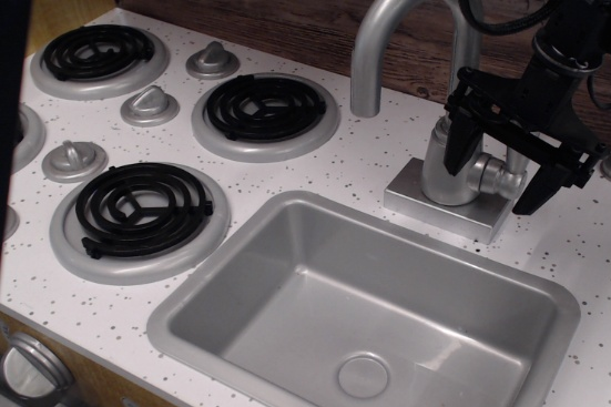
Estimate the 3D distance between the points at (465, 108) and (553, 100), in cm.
5.6
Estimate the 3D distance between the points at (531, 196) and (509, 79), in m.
0.07
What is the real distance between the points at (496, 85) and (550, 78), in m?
0.04
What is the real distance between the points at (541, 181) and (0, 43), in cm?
34.7
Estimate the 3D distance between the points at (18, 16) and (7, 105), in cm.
1.7
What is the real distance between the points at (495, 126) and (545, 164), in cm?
3.9
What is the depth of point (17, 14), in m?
0.12
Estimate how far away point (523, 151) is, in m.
0.42
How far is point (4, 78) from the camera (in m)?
0.12
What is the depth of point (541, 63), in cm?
36.4
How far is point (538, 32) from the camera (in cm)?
37.2
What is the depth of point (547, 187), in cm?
41.8
